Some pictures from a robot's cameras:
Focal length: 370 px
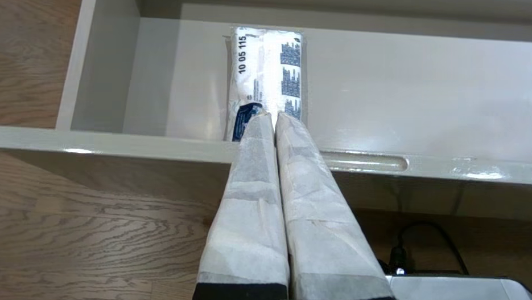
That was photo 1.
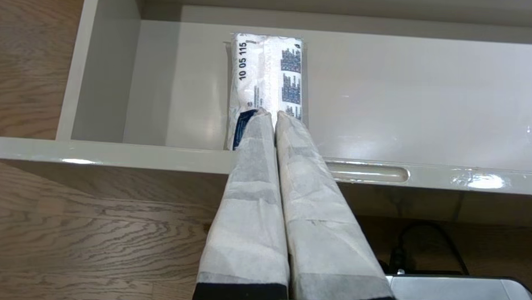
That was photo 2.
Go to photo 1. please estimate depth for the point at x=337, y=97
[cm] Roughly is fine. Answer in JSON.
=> {"answer_cm": 56}
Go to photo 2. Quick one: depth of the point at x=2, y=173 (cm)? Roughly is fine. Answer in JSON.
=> {"answer_cm": 88}
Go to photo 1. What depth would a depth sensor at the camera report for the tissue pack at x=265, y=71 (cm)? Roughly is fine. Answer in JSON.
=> {"answer_cm": 51}
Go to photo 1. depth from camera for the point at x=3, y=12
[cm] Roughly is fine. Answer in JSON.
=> {"answer_cm": 100}
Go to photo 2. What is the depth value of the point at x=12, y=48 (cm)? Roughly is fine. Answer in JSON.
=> {"answer_cm": 97}
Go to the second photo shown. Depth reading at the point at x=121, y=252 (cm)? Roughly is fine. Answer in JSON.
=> {"answer_cm": 86}
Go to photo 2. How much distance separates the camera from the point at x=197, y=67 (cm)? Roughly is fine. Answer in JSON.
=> {"answer_cm": 55}
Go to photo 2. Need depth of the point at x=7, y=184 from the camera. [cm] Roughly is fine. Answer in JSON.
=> {"answer_cm": 88}
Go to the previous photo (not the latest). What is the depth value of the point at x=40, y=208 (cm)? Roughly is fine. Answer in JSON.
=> {"answer_cm": 86}
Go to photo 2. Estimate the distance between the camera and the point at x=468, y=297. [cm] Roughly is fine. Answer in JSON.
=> {"answer_cm": 63}
